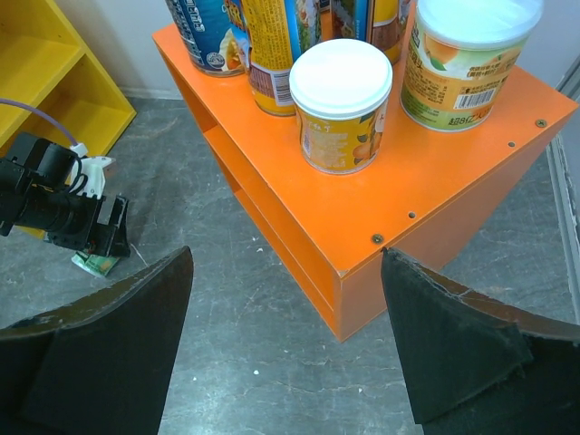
[request] Estimate the distance between the fingertips and the yellow can at column 283, row 27.
[reply] 16.8 cm
[request] In which lateral direction, left or right, does the short yellow-labelled can at column 341, row 81 sit relative to the gripper?
[reply] right
[request] how far ahead along the gripper direction is the short yellow-labelled can at column 341, row 81
[reply] 12.6 cm
